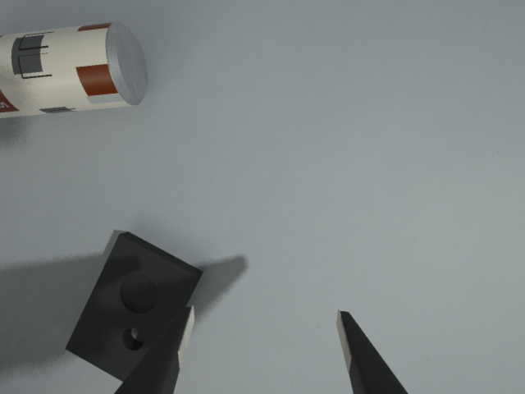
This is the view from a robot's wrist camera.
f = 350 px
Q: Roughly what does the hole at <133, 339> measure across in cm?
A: roughly 1.7 centimeters
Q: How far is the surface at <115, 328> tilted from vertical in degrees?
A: roughly 90°
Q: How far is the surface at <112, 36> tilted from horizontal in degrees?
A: roughly 51°
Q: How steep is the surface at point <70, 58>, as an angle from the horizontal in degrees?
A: roughly 5°
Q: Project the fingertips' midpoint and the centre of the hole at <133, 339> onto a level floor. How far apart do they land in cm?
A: roughly 11.7 centimeters
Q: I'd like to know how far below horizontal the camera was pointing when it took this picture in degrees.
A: roughly 84°
